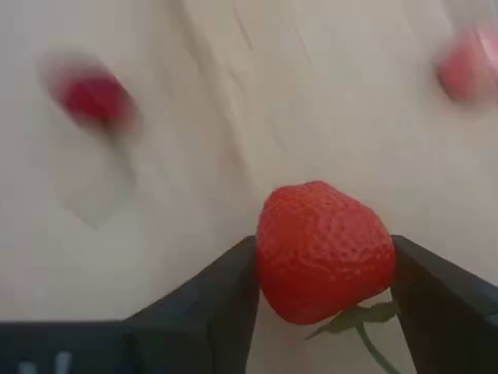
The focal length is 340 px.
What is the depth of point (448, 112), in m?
0.141
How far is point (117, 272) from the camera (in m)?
0.122
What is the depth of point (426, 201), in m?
0.131
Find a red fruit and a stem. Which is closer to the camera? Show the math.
Red fruit: at (325, 252), depth ≈ 8.2 cm
Stem: at (381, 358), depth ≈ 11.7 cm
Depths: 8.2 < 11.7
Closer: red fruit
